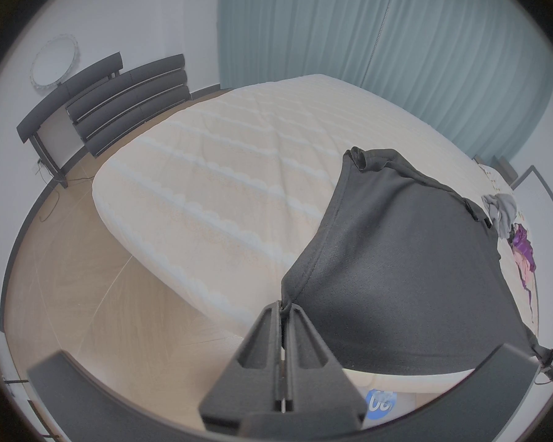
sensor-to-spot at (320, 222) distance - 202 millimeters
3D distance between the spot at (320, 222) and the spot at (227, 316) - 154 millimeters
closer to camera (the spot at (397, 168) vs the spot at (276, 117)) - The spot at (397, 168)
the spot at (387, 247) depth - 177 millimeters
